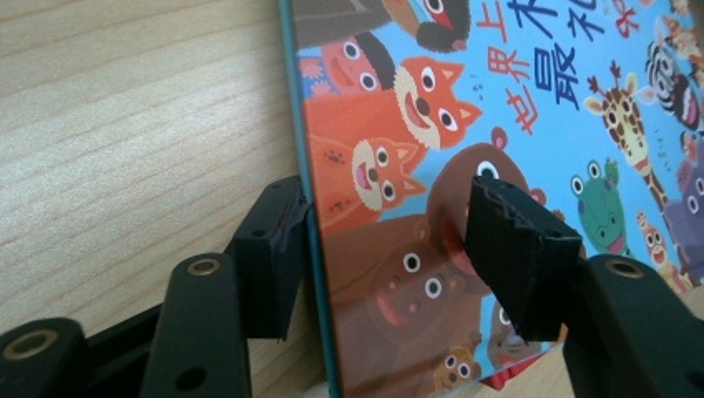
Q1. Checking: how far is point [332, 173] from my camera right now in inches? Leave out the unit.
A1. 3.7

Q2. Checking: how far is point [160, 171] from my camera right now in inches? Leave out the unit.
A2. 3.7

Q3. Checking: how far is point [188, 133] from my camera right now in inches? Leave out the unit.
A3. 3.9

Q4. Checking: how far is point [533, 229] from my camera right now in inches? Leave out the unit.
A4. 2.9

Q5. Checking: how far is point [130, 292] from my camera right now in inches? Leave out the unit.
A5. 3.4

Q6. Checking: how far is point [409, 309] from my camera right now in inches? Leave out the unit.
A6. 3.9

